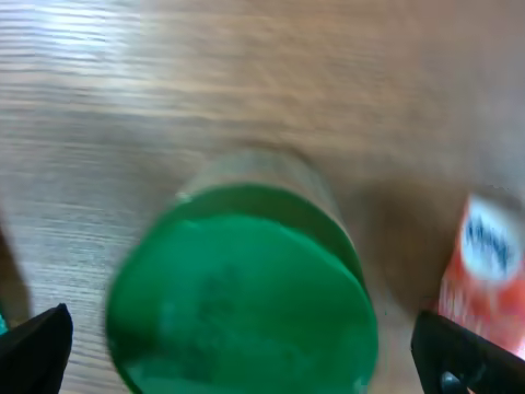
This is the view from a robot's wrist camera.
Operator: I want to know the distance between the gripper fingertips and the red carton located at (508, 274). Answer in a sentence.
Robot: The distance separating the red carton located at (508, 274) from the fingertips is 91 mm.
